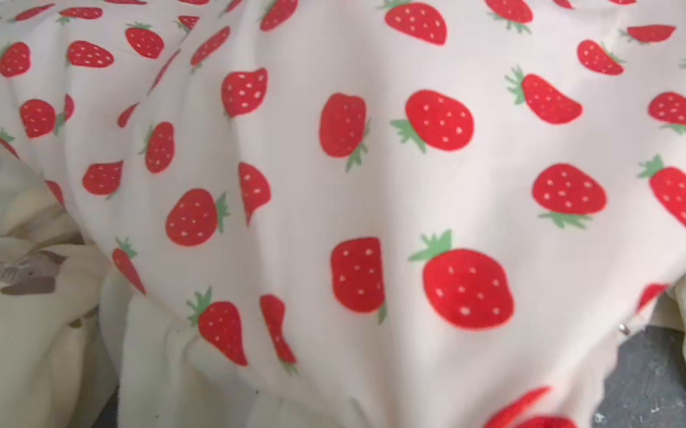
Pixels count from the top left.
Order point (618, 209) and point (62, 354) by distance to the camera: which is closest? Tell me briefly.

The nearer to the camera, of point (618, 209) and point (62, 354), is point (618, 209).

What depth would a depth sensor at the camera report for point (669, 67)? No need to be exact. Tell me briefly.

Seen from the camera, point (669, 67) lies at a depth of 14 cm.

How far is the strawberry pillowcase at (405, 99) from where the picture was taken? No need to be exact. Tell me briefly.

In this image, the depth of the strawberry pillowcase at (405, 99) is roughly 12 cm.

